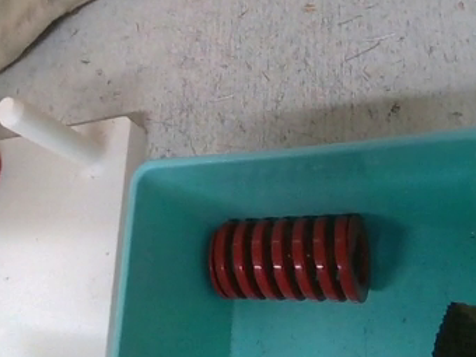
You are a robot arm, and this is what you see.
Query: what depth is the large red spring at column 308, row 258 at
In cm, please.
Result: Its depth is about 18.3 cm.
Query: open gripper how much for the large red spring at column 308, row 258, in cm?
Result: About 2.8 cm.
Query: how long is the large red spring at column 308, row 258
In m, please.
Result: Roughly 0.056 m.
